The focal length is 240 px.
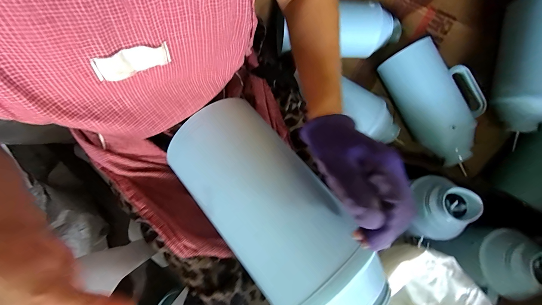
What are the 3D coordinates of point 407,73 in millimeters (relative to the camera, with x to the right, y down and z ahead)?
(373, -215, 663)

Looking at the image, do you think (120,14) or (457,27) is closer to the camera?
(120,14)

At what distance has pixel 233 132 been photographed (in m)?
0.336

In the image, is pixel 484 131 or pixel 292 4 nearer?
pixel 292 4

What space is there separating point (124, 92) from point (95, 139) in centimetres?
18.6

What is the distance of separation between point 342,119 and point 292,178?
98mm

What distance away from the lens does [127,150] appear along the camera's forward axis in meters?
0.374

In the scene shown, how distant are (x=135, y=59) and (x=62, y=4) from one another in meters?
0.057

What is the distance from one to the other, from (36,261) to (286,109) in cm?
35.5

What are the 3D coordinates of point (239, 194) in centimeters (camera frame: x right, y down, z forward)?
(-4.0, 5.3, 30.7)

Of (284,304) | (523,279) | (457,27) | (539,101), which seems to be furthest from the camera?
(457,27)

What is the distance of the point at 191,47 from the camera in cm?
23.5

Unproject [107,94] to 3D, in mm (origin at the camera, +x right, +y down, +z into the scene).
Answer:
(-154, -54, 230)

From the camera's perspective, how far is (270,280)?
288 millimetres

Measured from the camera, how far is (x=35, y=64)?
0.573 ft

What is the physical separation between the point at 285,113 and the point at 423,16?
2.196 ft

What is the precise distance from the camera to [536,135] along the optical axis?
0.712 m

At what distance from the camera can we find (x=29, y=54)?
168mm

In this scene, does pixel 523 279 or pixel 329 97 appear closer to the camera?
pixel 329 97

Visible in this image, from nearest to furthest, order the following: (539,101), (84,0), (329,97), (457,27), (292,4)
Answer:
(84,0)
(329,97)
(292,4)
(539,101)
(457,27)

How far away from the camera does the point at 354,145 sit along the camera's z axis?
9.03 inches

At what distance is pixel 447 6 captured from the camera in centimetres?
81.3

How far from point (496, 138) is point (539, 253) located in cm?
38.7
